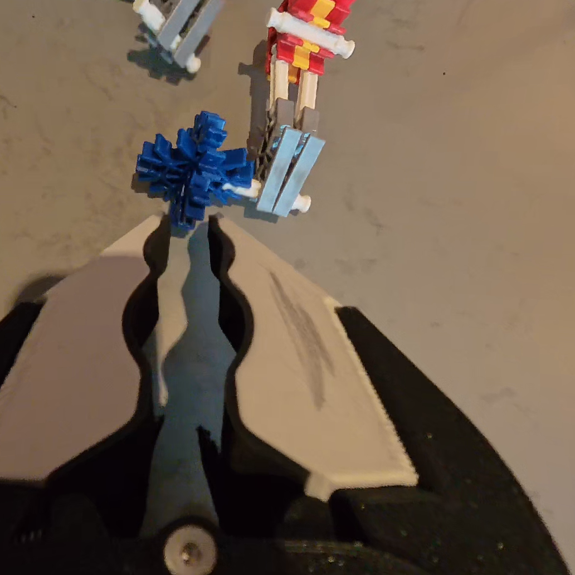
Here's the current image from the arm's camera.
Q: Which has the lower depth value, pixel (149, 156) or pixel (233, 423)?
A: pixel (233, 423)
Q: Who is nearer to the camera, pixel (37, 220) or pixel (518, 342)?
A: pixel (37, 220)
Q: How far away from the viewer does pixel (175, 279) sit, in centimeters? Leave out the unit.
A: 15.3
Q: Which one is less deep in the scene, pixel (552, 149) or pixel (149, 162)?
A: pixel (149, 162)
